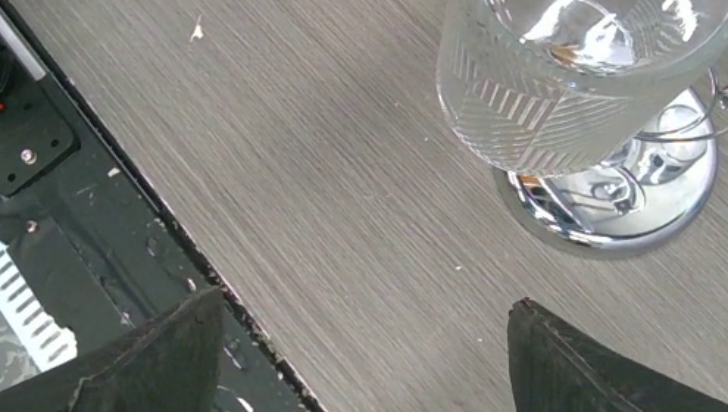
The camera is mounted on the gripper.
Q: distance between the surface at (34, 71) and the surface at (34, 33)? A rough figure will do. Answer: 37 mm
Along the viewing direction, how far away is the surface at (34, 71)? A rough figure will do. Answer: 501 mm
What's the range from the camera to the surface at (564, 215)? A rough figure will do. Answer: 411 mm
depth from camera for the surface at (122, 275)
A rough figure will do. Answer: 448 mm
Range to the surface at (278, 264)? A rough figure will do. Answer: 440 mm
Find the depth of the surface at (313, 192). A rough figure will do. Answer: 452 mm
